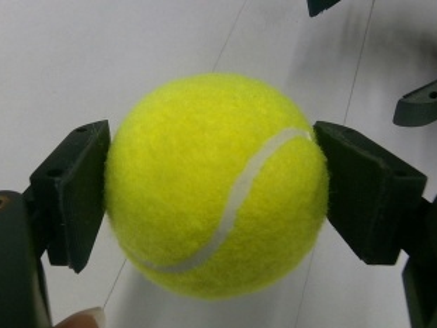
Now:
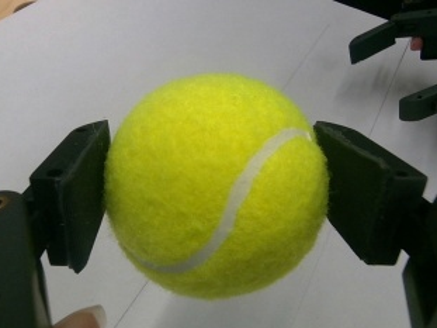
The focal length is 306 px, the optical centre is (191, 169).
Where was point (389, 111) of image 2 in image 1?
[365, 85]
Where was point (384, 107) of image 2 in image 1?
[358, 78]
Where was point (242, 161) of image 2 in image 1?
moved
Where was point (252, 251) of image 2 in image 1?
moved
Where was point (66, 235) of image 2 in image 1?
on the gripper
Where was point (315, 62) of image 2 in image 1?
[255, 17]
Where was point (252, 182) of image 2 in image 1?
moved
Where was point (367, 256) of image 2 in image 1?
on the gripper
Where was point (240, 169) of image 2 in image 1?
moved
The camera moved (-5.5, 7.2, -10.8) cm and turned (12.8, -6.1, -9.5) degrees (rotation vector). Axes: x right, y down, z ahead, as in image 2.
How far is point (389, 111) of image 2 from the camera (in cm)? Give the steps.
In image 1: (365, 85)
Lens distortion: small
With the camera's turn undone = (365, 85) rotated by (-12.8, 6.1, 9.5) degrees = (412, 185)
Parallax in y = 185 - 111 = 74 px
Pixels from centre = 185 - 169 = 16 px
Depth = (focal length * move down - pixels from centre * move ahead) / parallax = (306 * 7.2 - 16 * (-10.8)) / 74 = (2203.2 - (-172.8)) / 74 = 2376 / 74 = 32.1 cm
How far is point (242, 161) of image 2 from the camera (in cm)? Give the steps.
In image 1: it moved, so can't triangulate
Estimated depth ≈ 7.7 cm
